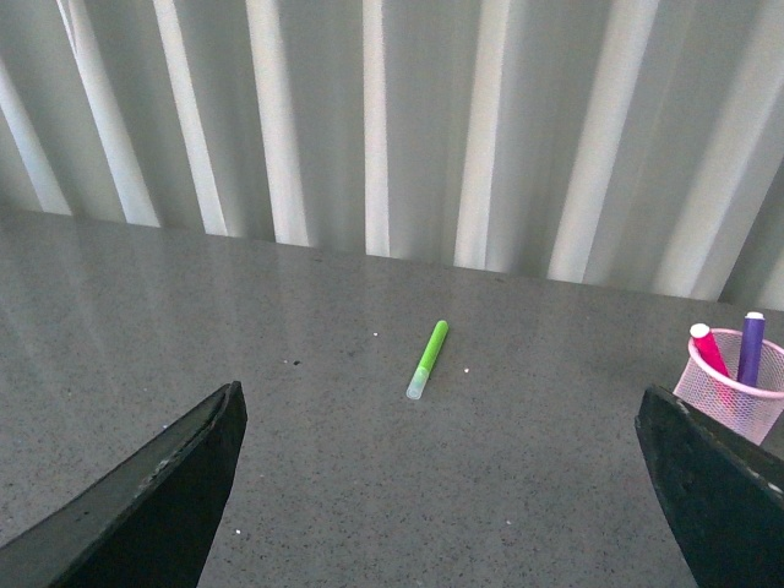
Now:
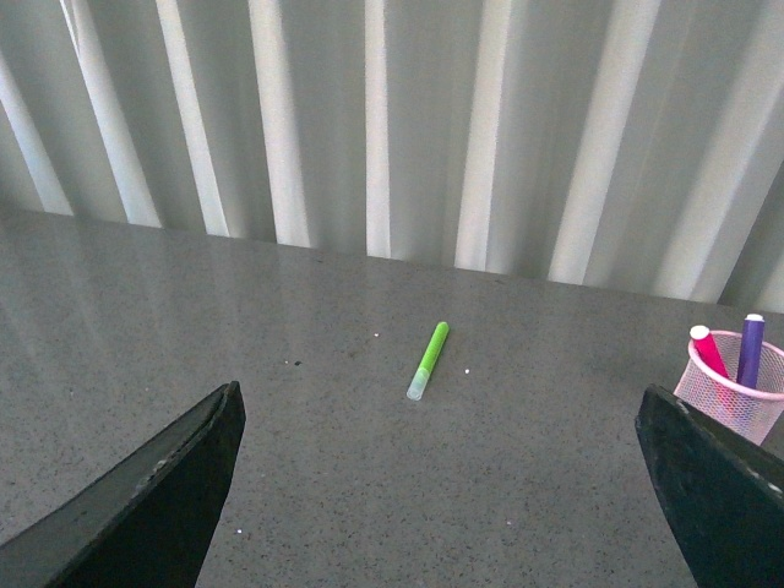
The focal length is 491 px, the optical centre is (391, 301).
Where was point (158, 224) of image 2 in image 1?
[157, 224]
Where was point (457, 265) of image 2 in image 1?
[456, 263]
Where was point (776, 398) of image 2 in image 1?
[776, 397]
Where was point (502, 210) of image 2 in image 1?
[502, 208]
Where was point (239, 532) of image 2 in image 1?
[238, 532]
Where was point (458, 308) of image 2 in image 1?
[458, 306]
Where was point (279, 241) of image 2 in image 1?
[278, 241]
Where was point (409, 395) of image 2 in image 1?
[409, 394]
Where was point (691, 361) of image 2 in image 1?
[691, 360]
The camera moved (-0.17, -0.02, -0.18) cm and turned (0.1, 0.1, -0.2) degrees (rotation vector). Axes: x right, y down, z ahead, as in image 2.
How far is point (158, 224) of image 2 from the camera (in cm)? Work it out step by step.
Same point in image 1: (157, 224)
Lens distortion: small
With the camera's turn undone = (157, 224) rotated by (-0.1, -0.1, 0.2) degrees = (156, 224)
Shift in x = 156 - 158 = -2 px, too small to triangulate
Depth by eye ≈ 85.7 cm
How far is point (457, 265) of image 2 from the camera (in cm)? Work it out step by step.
Same point in image 1: (456, 263)
Lens distortion: small
With the camera's turn undone = (456, 263) rotated by (-0.1, -0.1, 0.2) degrees = (455, 264)
Shift in x = 455 - 457 = -2 px, too small to triangulate
Depth by eye ≈ 76.8 cm
